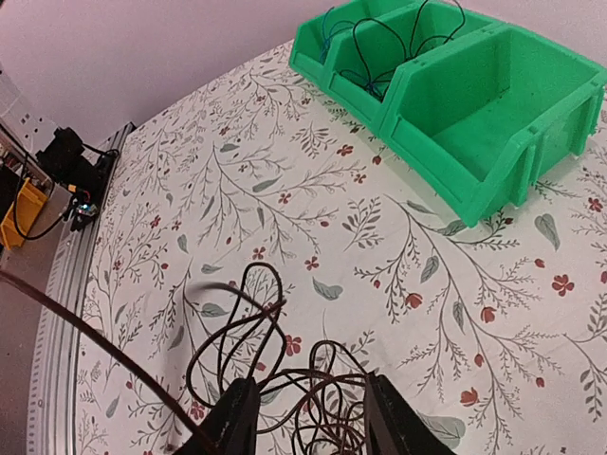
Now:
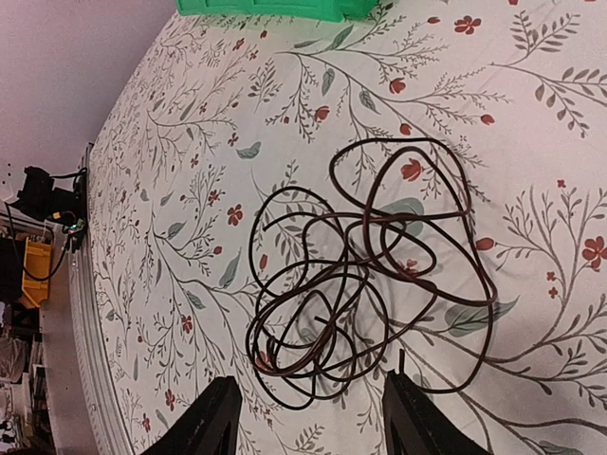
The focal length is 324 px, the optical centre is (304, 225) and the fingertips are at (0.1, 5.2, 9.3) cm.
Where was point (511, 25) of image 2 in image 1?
[593, 303]
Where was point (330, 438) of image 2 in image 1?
out of view
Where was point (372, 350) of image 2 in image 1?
out of view
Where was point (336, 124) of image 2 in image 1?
[423, 320]
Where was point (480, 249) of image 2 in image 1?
out of view
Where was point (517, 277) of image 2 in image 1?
out of view
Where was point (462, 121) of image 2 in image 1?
[522, 375]
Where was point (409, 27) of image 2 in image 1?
[518, 257]
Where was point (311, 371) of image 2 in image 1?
out of view
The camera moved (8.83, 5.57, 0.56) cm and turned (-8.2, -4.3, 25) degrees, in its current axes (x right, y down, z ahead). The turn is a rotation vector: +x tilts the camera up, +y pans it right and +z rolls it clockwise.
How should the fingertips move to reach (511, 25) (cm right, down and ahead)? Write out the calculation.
In image 1: (593, 303)
Lens distortion: too large to triangulate
Depth ≈ 13.2 cm
Right of the camera ≈ 11.7 cm
Down from the camera ≈ -11.3 cm
Offset = (right, down, depth) - fingertips = (11.7, -11.3, 13.2) - (0.1, 5.2, 9.3) = (11.6, -16.5, 3.9) cm
Would closing now pinch that exact spot? no
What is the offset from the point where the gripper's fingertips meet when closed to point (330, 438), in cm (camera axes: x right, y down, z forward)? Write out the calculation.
In image 1: out of view, so can't triangulate
Depth ≈ 14.4 cm
Right of the camera ≈ 1.3 cm
Down from the camera ≈ 11.2 cm
Offset = (right, down, depth) - fingertips = (1.3, 11.2, 14.4) - (0.1, 5.2, 9.3) = (1.2, 6.0, 5.1) cm
Would closing now pinch that exact spot? no
